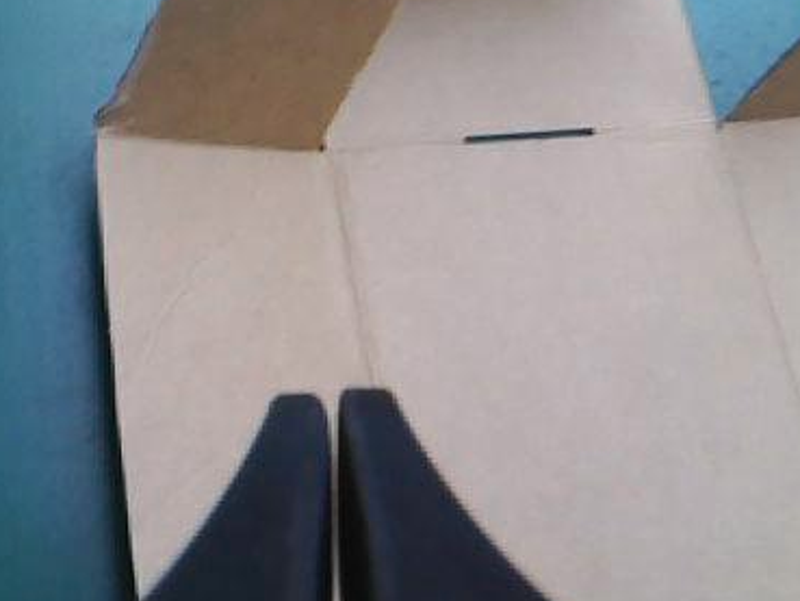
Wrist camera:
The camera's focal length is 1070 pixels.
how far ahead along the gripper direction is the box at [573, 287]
Something like 0.290 meters.
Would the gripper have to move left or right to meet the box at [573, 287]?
Right.
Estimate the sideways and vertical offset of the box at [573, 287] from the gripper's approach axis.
Shift 0.102 meters right and 0.119 meters down.
